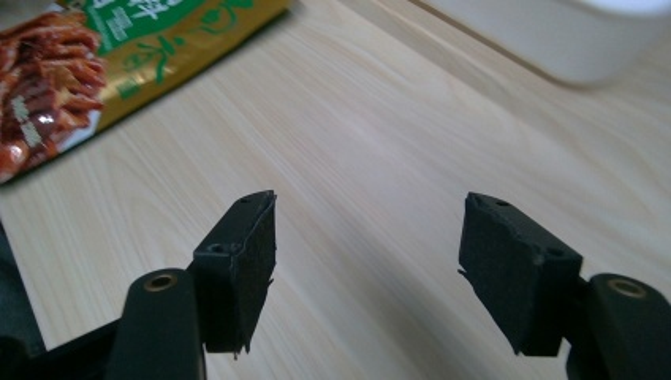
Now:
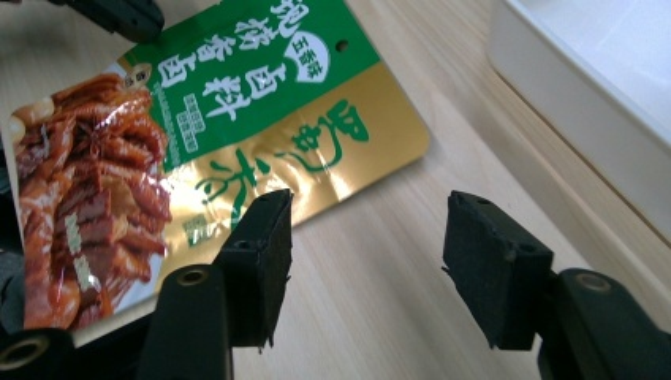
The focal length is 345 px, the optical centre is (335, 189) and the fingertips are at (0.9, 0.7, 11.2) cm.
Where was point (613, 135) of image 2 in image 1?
out of view
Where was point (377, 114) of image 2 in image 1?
out of view
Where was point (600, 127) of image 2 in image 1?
out of view
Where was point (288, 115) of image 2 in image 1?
[196, 7]
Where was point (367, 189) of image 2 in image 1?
[253, 37]
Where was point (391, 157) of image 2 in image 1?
[268, 10]
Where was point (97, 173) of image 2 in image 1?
[40, 68]
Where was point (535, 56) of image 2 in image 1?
out of view
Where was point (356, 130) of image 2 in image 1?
[244, 3]
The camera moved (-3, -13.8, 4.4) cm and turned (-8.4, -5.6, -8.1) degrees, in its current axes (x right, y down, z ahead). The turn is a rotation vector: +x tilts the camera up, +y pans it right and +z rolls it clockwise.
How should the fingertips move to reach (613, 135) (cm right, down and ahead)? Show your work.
In image 1: out of view, so can't triangulate
Depth by eye ≈ 12.6 cm
Right of the camera = (x - centre x) * depth / focal length = (613 - 335) * 12.6 / 345 = 10.2 cm
Down from the camera = (y - centre y) * depth / focal length = (135 - 189) * 12.6 / 345 = -2.0 cm
From the fingertips = (right, down, depth) - fingertips = (10.2, -2.0, 12.6) - (0.9, 0.7, 11.2) = (9.3, -2.7, 1.4) cm
Between the fingers? no
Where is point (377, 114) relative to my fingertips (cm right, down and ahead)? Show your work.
In image 1: out of view, so can't triangulate
Depth by eye ≈ 17.4 cm
Right of the camera = (x - centre x) * depth / focal length = (377 - 335) * 17.4 / 345 = 2.1 cm
Down from the camera = (y - centre y) * depth / focal length = (114 - 189) * 17.4 / 345 = -3.8 cm
From the fingertips = (right, down, depth) - fingertips = (2.1, -3.8, 17.4) - (0.9, 0.7, 11.2) = (1.2, -4.5, 6.2) cm
Between the fingers? no
